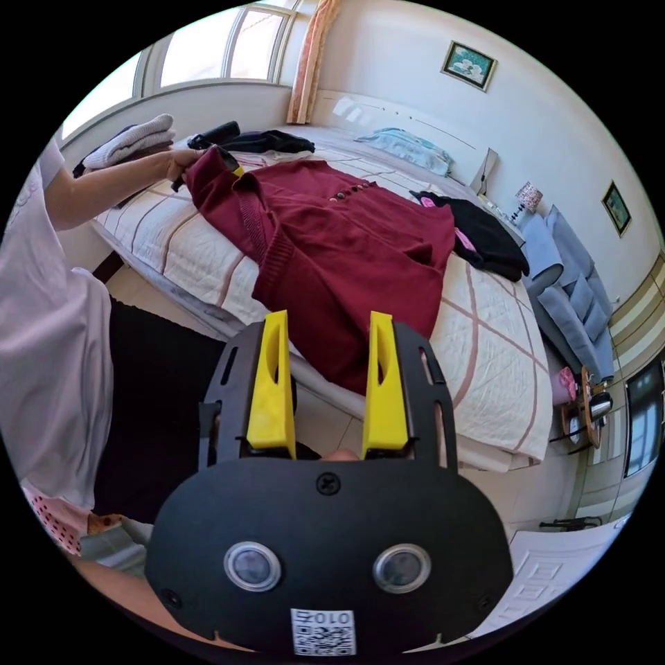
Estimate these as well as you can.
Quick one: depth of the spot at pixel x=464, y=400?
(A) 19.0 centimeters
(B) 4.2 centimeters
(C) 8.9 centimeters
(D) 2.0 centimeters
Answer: (A) 19.0 centimeters
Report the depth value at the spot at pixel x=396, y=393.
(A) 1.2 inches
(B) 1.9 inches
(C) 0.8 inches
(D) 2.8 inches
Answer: (D) 2.8 inches
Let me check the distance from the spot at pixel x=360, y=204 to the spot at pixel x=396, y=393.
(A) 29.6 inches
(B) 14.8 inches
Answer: (B) 14.8 inches
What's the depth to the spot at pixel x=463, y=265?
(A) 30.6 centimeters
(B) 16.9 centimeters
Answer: (A) 30.6 centimeters
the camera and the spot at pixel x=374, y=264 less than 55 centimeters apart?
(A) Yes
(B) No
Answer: (A) Yes
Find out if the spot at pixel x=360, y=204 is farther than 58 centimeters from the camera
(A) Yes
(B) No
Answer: (B) No
